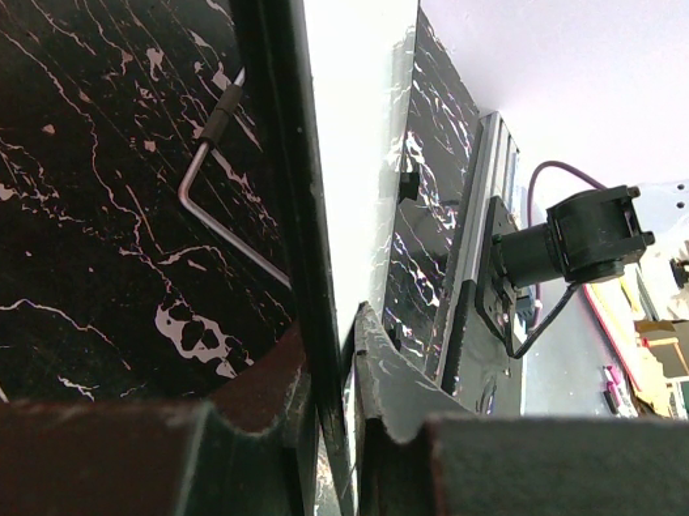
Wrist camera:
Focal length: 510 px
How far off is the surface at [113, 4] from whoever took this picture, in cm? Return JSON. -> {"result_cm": 26.3}
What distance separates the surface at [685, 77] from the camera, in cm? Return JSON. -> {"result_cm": 68.0}
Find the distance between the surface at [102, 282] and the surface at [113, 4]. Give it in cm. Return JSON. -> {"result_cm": 15.2}
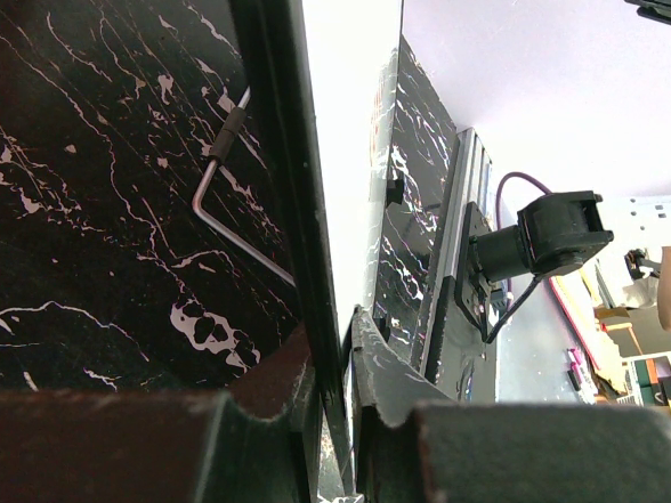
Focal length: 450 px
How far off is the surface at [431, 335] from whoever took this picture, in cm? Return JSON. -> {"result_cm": 44.9}
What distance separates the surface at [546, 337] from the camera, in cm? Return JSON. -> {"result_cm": 74.9}
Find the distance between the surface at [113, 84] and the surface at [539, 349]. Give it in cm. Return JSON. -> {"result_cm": 67.9}
